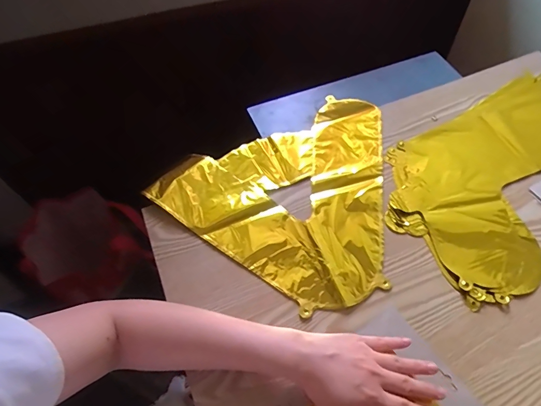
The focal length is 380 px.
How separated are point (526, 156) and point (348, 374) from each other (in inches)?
17.64

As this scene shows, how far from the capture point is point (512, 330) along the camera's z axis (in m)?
0.436

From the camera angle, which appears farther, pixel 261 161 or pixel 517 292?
pixel 261 161

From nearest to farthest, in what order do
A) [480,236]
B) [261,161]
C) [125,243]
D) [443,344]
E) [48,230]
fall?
[443,344] → [480,236] → [261,161] → [125,243] → [48,230]

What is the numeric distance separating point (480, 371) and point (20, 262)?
38.64 inches

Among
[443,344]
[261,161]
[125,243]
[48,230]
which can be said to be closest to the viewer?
[443,344]

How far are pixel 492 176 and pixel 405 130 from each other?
148mm

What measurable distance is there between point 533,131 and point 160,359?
63.4 centimetres

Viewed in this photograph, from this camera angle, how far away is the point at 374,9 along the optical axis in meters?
1.026

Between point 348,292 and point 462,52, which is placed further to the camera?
point 462,52

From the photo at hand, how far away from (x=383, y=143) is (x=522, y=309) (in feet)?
0.969

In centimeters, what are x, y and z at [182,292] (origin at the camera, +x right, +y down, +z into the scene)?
(-10.7, 10.9, 47.0)

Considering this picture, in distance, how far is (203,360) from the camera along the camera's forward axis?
0.384m

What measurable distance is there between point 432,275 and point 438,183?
0.488 feet

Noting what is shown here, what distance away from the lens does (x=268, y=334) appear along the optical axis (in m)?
0.380

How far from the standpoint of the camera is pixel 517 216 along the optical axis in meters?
0.517

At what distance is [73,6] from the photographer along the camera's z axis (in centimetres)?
69.5

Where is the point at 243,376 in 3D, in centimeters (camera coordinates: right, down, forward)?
(-3.0, 19.2, 41.9)

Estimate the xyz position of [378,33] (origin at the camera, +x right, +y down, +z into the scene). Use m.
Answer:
(0.311, -0.488, 1.073)

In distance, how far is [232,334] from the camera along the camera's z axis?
37.2cm

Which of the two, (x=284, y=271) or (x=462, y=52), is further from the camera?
(x=462, y=52)

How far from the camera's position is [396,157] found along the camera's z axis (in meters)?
0.575

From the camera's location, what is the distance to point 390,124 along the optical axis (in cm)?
61.0
